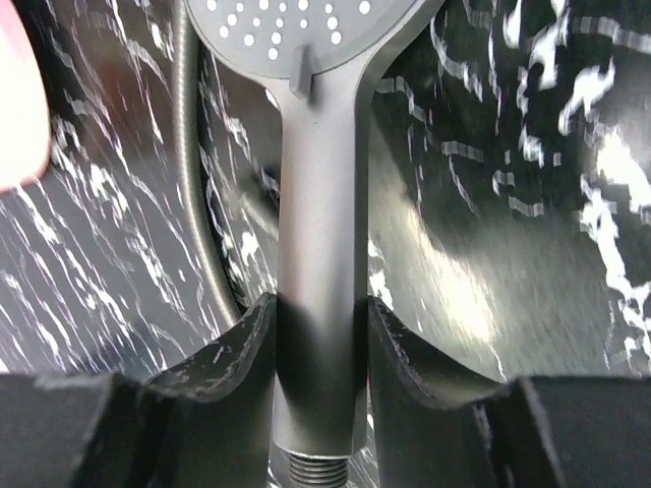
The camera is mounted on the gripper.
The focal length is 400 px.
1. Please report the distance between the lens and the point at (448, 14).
From the viewpoint of this photo, the point at (448, 14) is 15.2 centimeters away.
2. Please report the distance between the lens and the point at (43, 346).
From the viewpoint of this photo, the point at (43, 346) is 51.8 centimeters away.
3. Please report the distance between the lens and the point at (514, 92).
From the viewpoint of this photo, the point at (514, 92) is 15.1 centimeters away.
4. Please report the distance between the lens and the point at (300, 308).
From the viewpoint of this photo, the point at (300, 308) is 13.2 centimeters away.
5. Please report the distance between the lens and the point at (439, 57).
From the viewpoint of this photo, the point at (439, 57) is 15.9 centimeters away.
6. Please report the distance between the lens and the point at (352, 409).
From the viewpoint of this photo, the point at (352, 409) is 12.8 centimeters away.
